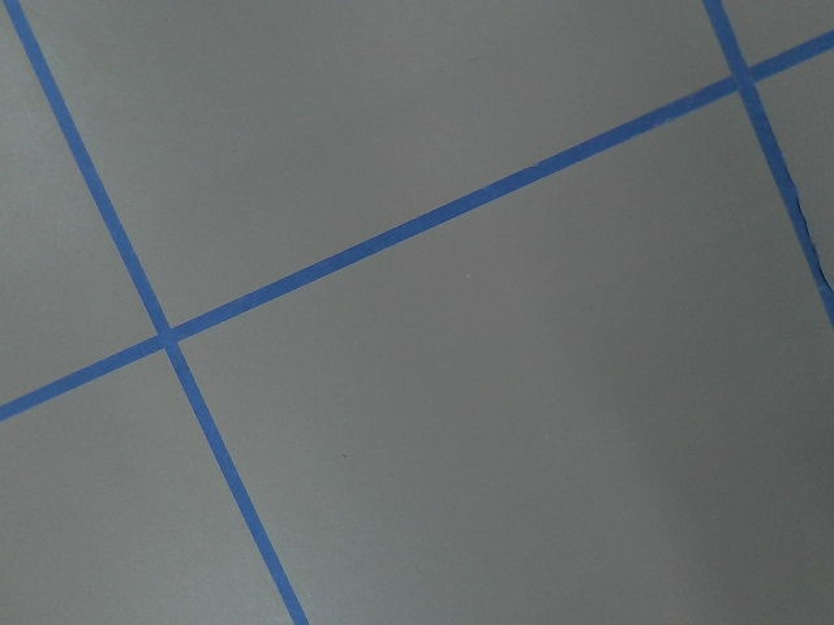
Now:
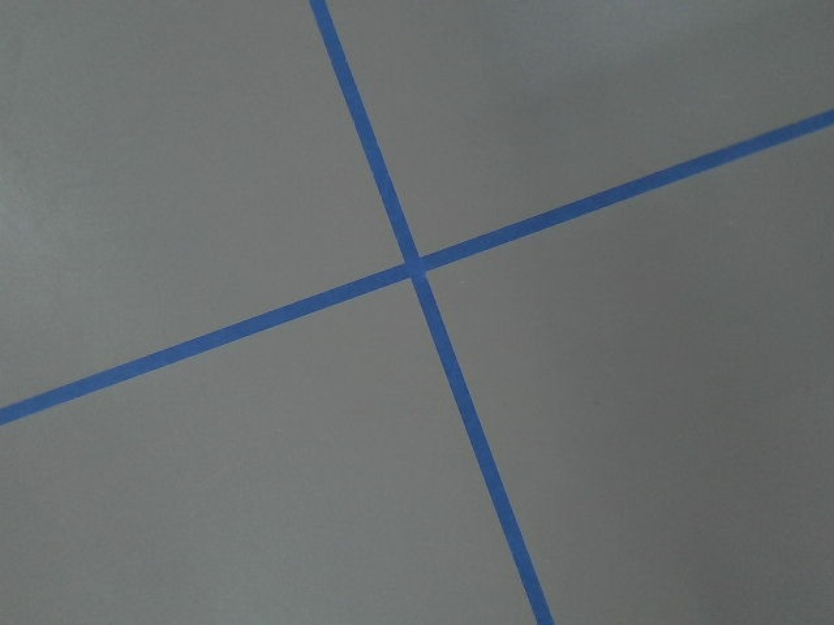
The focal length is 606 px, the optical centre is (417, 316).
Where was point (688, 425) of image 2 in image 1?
[433, 473]
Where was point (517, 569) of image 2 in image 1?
[285, 602]
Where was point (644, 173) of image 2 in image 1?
[379, 231]
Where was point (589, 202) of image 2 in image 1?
[327, 264]
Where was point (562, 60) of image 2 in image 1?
[290, 118]
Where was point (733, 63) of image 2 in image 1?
[468, 104]
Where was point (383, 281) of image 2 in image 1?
[140, 353]
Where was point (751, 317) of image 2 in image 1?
[492, 369]
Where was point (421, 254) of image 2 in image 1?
[173, 324]
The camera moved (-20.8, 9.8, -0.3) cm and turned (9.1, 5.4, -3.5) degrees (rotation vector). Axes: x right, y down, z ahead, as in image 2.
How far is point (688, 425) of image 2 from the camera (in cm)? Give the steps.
Match in image 1: (433, 473)
Lens distortion: small
Corrected for the turn = (433, 473) rotated by (-9.1, -5.4, 3.5) degrees = (362, 581)
Disparity in x = 362 - 688 = -326 px
Pixels from centre = 362 - 417 = -55 px
Depth = (focal length · move right - pixels from centre · move ahead) / disparity = (606 · (-20.8) - (-55) · (-0.3)) / (-326) = (-12604.8 - 16.5) / (-326) = -12621.3 / (-326) = 38.7 cm
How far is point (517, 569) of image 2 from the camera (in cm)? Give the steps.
Match in image 1: (285, 602)
Lens distortion: small
Corrected for the turn = (285, 602) rotated by (-9.1, -5.4, 3.5) degrees = (185, 729)
Disparity in x = 185 - 517 = -332 px
Pixels from centre = 185 - 417 = -232 px
Depth = (focal length · move right - pixels from centre · move ahead) / disparity = (606 · (-20.8) - (-232) · (-0.3)) / (-332) = (-12604.8 - 69.6) / (-332) = -12674.4 / (-332) = 38.2 cm
